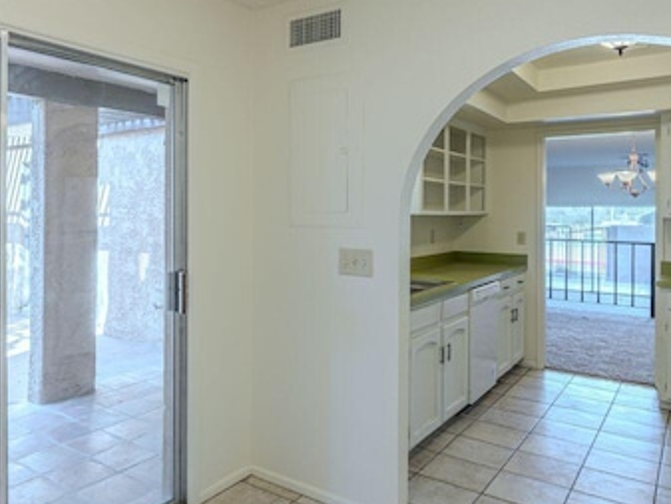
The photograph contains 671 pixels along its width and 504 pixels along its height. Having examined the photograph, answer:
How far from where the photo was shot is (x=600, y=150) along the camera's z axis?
341 inches

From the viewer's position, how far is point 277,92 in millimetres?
2817

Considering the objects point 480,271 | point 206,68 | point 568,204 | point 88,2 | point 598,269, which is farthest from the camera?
point 568,204

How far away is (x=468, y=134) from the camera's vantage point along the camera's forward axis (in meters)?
5.22

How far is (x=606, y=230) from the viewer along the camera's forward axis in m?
9.77

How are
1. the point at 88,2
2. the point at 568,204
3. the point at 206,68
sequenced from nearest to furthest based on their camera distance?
the point at 88,2, the point at 206,68, the point at 568,204

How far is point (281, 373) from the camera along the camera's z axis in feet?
9.60

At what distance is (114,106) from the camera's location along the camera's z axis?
2237mm

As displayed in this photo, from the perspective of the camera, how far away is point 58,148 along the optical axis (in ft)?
6.63

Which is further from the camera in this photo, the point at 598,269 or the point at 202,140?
the point at 598,269

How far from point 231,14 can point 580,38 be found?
165 cm

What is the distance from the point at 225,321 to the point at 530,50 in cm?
190

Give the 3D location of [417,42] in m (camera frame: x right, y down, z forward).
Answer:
(0.36, -0.97, 2.47)

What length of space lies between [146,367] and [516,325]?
358 centimetres

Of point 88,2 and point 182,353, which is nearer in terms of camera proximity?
point 88,2

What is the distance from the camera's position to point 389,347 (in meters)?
2.63

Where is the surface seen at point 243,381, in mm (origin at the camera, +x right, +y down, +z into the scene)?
(-533, 710, 2976)

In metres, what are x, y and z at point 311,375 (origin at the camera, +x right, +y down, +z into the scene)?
(-0.15, 0.63, 2.84)

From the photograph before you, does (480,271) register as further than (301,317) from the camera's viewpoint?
Yes

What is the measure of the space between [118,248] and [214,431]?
1.11 metres

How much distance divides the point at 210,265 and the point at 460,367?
6.61 ft

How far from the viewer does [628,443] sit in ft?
12.6

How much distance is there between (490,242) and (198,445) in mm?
3853
